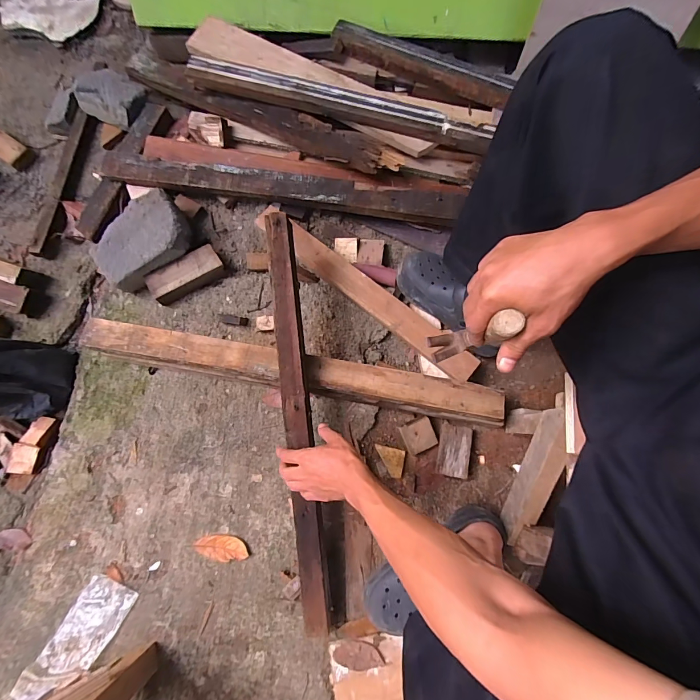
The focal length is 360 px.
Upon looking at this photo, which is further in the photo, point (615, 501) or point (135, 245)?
point (135, 245)

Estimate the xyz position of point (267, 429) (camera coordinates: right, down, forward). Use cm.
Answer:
(-16.6, 16.0, 73.1)

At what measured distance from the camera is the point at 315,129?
77.6cm

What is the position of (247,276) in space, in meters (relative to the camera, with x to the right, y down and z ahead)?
(-0.233, -0.167, 0.820)

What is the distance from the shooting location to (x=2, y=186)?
870mm

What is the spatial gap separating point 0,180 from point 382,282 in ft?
3.124

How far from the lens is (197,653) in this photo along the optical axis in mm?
636

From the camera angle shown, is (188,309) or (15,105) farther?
(15,105)

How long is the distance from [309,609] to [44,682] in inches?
18.66

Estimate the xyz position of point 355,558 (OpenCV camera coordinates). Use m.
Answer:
(0.011, 0.388, 0.675)

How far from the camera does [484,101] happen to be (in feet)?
2.715

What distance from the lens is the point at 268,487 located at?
0.700 meters

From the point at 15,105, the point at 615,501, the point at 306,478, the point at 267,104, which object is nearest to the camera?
the point at 615,501

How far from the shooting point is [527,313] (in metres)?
0.321

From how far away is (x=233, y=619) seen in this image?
649 millimetres

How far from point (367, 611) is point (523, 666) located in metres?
0.469

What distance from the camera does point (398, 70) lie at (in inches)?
32.67

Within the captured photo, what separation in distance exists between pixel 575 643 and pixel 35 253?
107.6 centimetres

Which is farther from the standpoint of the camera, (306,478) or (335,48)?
(335,48)

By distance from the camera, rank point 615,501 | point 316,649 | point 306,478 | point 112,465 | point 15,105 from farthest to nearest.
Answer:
1. point 15,105
2. point 112,465
3. point 316,649
4. point 306,478
5. point 615,501

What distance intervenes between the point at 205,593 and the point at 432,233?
851mm

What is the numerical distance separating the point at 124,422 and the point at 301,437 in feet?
1.273

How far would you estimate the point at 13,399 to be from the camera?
0.704m
